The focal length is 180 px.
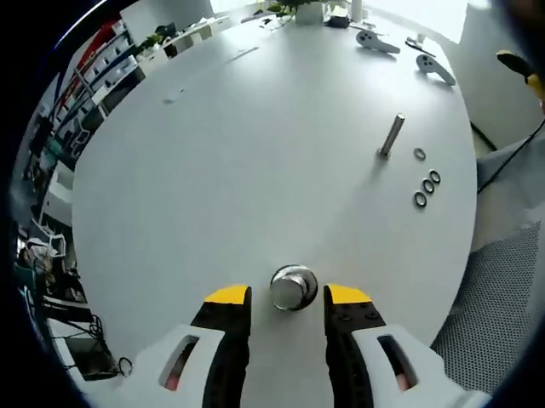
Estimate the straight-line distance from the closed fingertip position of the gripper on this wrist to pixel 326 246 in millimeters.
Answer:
51

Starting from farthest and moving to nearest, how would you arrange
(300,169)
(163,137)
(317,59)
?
(317,59) → (163,137) → (300,169)

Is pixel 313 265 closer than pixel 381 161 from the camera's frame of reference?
Yes

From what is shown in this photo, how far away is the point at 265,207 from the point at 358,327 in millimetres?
132

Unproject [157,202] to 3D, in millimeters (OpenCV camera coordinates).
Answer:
(-166, -7, 192)

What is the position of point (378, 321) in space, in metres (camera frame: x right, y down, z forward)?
(0.044, 0.054, 0.065)

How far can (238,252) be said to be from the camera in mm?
159

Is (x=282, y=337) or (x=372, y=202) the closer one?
(x=282, y=337)

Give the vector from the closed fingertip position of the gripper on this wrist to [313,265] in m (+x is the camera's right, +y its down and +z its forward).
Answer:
(0.027, -0.001, 0.024)

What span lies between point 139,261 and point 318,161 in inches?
9.85

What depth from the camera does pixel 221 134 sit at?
0.715 feet

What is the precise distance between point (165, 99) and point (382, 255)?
0.513 m

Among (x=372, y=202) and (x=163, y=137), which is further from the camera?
(x=163, y=137)

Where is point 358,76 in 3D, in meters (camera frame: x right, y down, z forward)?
(0.135, -0.245, 0.248)

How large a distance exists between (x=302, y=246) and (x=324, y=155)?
0.330 ft

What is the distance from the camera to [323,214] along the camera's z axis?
0.164 metres

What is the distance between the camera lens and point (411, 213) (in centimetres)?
15.3

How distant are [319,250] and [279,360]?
0.367 ft

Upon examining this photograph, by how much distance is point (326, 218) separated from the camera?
0.162 metres

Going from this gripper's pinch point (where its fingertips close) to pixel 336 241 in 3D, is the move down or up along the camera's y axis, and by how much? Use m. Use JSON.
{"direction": "up", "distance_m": 0.021}

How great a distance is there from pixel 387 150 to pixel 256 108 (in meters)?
0.184

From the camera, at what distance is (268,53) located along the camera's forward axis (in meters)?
0.325

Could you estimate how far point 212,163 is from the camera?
20.1 centimetres

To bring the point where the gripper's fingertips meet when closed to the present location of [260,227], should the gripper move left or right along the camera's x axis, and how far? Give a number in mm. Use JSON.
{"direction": "left", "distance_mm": 21}

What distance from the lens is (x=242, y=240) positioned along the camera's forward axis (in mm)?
163

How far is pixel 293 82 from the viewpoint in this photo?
0.249 m

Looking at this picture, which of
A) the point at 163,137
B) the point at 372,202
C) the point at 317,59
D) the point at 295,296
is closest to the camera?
the point at 295,296
